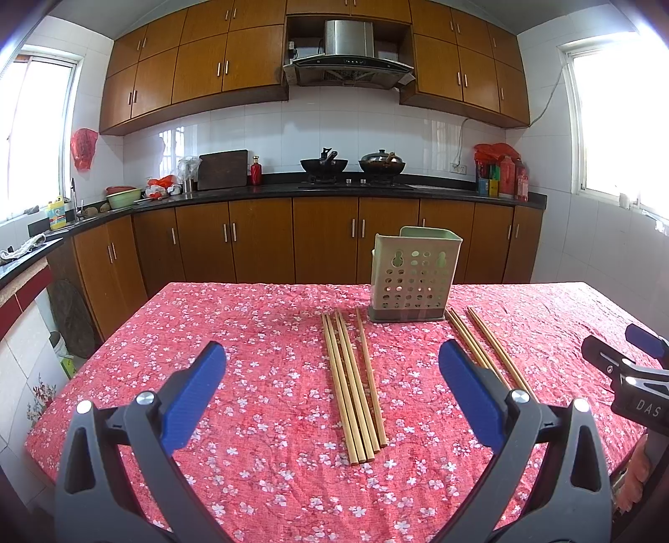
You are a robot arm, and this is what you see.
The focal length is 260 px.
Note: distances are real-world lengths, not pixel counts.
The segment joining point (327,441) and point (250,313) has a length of 274mm.
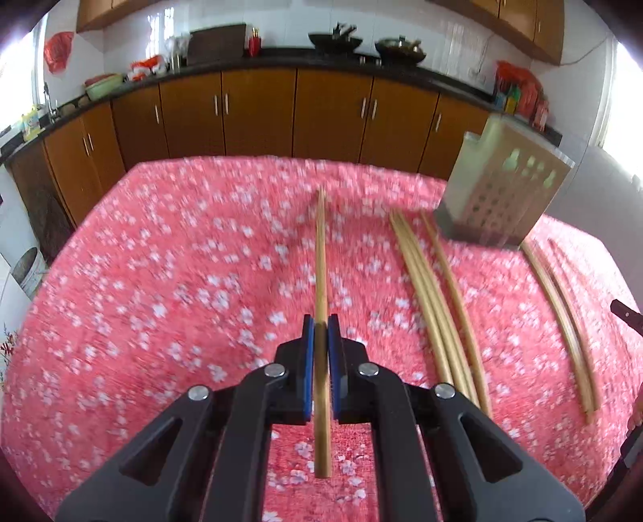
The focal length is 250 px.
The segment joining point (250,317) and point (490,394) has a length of 188mm.
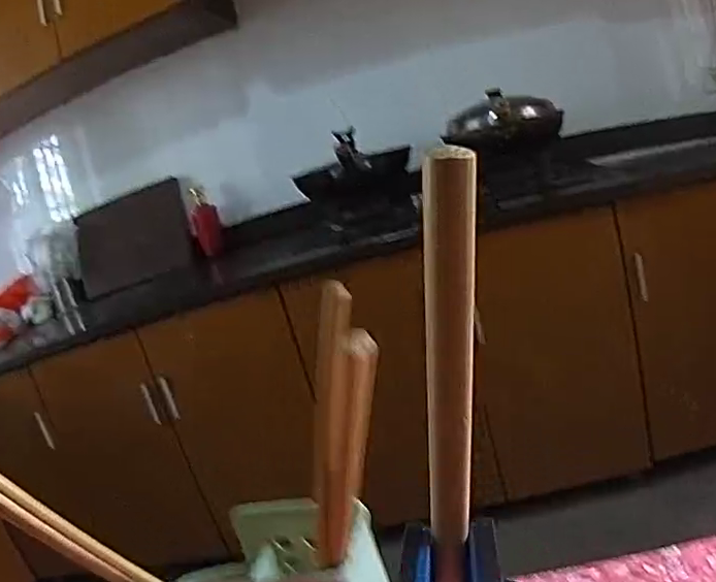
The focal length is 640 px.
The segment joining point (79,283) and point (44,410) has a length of 604mm.
